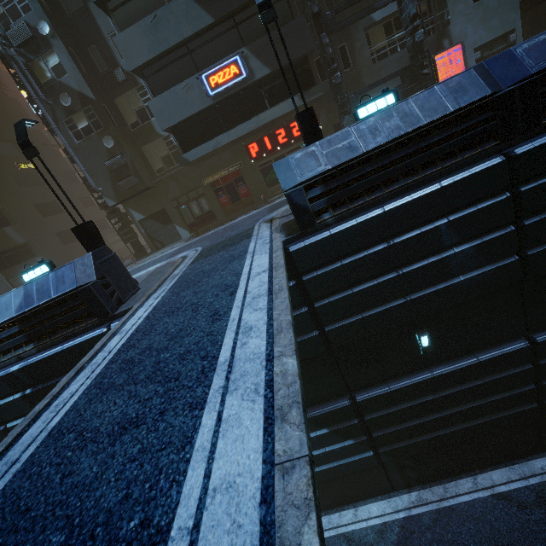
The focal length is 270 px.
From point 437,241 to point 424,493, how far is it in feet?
35.5

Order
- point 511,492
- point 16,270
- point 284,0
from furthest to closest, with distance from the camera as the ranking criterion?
point 16,270, point 284,0, point 511,492

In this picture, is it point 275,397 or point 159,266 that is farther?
point 159,266

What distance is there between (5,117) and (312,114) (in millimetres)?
33194

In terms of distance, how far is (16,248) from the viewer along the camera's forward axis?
22.5m

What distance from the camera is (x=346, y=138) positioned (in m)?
7.31

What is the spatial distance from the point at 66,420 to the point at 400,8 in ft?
70.2

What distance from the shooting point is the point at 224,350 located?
391cm

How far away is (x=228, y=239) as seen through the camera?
39.4ft

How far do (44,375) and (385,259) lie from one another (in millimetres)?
11458

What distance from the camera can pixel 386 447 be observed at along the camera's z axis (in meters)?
10.5

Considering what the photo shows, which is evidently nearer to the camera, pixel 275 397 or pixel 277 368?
pixel 275 397

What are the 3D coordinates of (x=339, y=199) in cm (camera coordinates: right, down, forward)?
(183, -202, 746)

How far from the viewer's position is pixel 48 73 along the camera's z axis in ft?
50.4

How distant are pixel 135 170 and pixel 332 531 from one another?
70.0 feet

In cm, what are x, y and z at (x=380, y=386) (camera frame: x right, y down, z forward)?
(375, 399, 957)

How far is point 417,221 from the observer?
7.24 meters

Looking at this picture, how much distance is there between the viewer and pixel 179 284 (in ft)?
28.0

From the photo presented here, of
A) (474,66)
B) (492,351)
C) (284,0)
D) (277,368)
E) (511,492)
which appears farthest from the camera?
(284,0)

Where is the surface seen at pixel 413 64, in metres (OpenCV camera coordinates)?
(7.66, -11.38, 14.90)

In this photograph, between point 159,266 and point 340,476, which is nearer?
point 340,476

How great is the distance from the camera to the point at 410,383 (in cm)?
927

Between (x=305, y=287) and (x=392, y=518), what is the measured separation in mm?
10710
